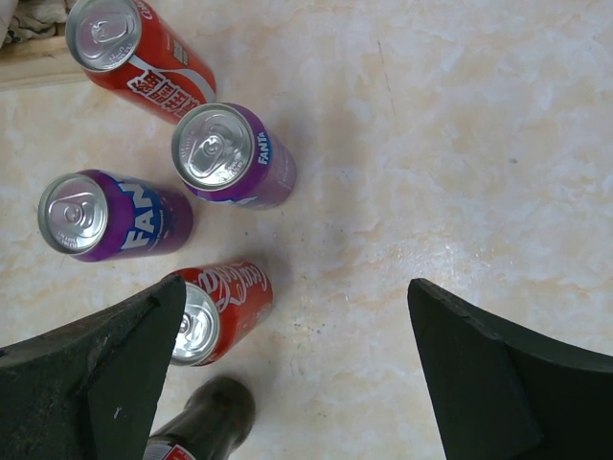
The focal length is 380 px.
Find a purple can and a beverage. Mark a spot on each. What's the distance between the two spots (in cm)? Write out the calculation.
Purple can: pixel (97, 215), depth ≈ 24.2 cm
Beverage: pixel (228, 158), depth ≈ 22.7 cm
Difference in the image plane ≈ 9.5 cm
Depth difference = 24.2 − 22.7 = 1.5 cm
Distance = √(difference in the image plane² + depth difference²) = √(9.5² + 1.5²) = 9.6 cm
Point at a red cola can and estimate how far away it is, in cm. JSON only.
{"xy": [228, 299], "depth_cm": 23.9}
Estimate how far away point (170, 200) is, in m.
0.31
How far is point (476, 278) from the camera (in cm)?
31.1
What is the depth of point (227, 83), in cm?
34.5
